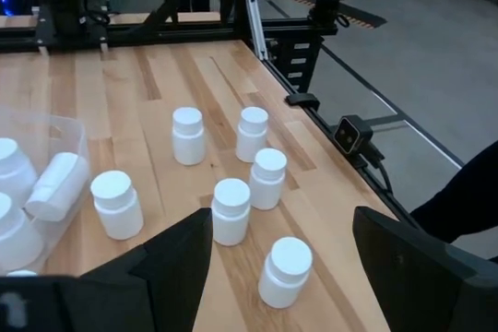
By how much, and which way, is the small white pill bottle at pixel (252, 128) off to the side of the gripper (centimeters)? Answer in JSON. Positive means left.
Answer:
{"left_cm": 2.0}
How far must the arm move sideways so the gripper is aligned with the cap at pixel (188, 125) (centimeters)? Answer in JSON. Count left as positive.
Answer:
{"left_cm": 9.8}
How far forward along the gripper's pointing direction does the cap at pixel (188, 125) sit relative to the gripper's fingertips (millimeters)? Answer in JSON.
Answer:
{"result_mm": 265}
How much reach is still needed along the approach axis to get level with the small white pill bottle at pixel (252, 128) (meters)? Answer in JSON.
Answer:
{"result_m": 0.285}
